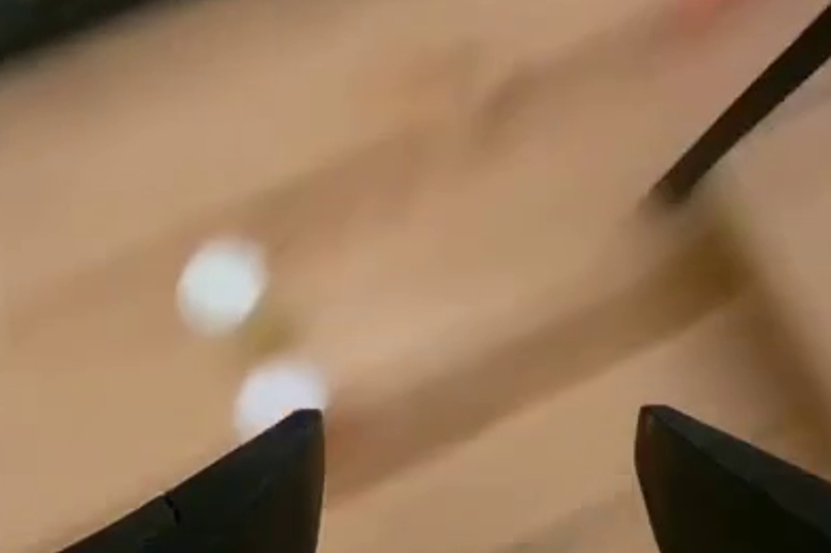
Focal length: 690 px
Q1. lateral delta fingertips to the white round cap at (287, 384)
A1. Something like 6.2 centimetres left.

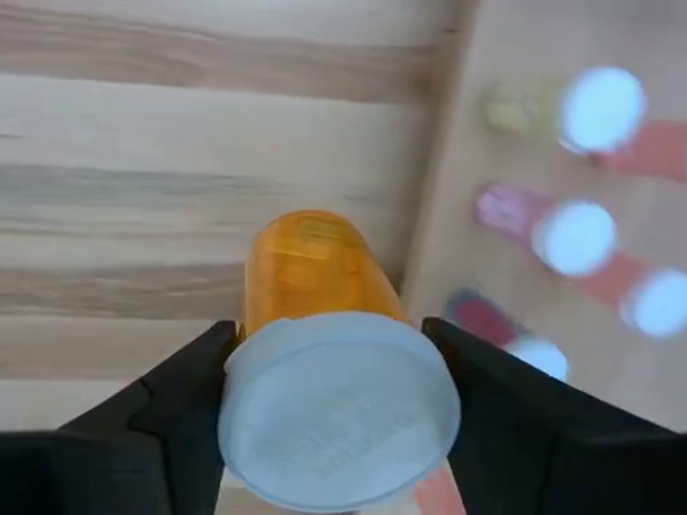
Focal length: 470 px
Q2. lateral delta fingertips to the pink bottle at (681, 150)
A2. Something like 13.8 centimetres right.

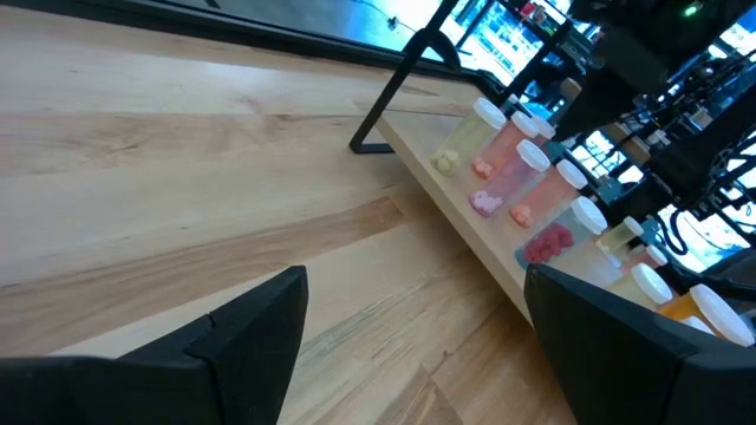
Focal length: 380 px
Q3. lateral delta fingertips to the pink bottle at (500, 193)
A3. Something like 8.0 centimetres right.

